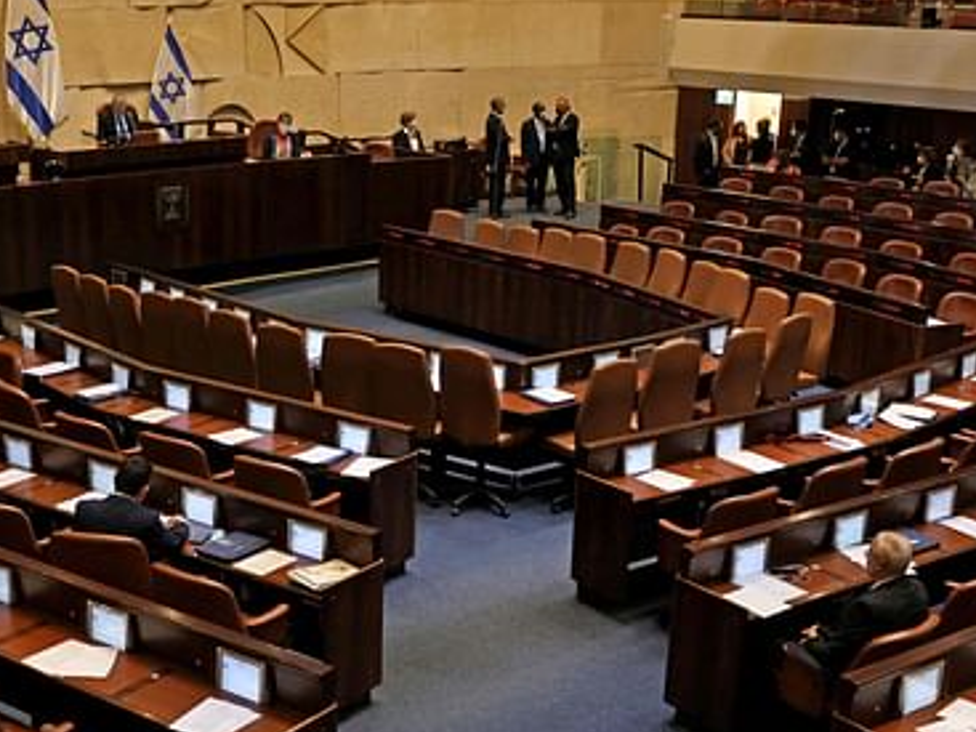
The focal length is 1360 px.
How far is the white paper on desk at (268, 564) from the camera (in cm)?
639.8
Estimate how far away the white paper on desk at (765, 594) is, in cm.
615.6
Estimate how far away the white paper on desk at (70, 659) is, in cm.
547.3
